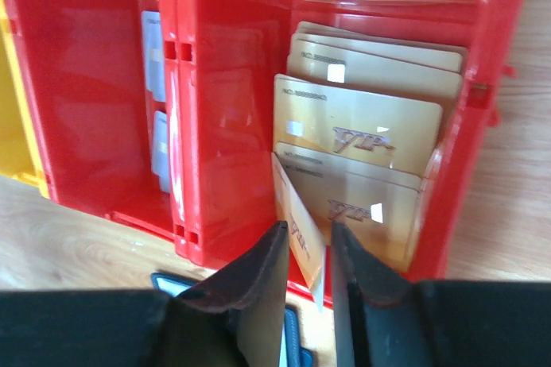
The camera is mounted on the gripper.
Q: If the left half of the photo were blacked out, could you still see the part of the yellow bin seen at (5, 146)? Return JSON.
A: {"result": "no"}
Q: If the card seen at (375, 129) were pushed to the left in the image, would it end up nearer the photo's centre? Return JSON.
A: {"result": "yes"}
